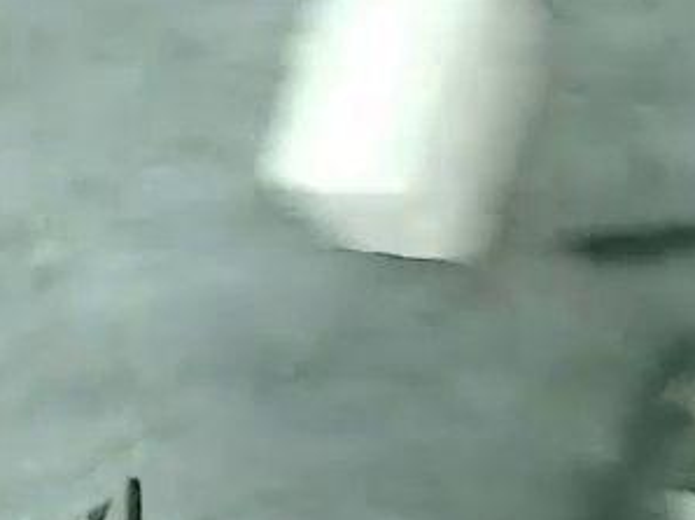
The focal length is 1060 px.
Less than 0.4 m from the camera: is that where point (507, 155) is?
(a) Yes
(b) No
a
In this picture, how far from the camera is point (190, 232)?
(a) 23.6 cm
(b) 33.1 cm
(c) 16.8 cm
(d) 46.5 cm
c
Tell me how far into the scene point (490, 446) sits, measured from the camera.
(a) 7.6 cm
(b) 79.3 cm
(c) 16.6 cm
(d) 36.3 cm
c
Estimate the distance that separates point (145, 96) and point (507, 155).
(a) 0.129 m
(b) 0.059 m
b
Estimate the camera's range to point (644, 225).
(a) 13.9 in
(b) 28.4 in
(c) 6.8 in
c
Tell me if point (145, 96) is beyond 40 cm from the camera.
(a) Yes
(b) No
b
